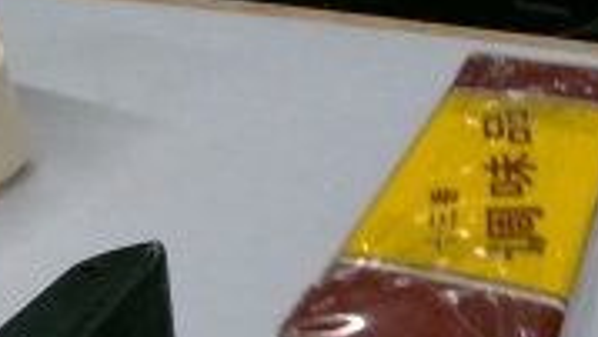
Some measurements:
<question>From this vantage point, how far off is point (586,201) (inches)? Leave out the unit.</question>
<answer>2.7</answer>
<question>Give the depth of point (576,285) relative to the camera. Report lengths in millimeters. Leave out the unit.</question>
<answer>61</answer>
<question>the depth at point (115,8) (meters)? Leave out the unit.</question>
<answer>0.499</answer>
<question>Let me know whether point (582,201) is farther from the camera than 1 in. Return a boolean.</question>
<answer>True</answer>
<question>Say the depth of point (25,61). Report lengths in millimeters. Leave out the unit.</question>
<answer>439</answer>
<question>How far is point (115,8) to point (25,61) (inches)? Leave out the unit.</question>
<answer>3.3</answer>
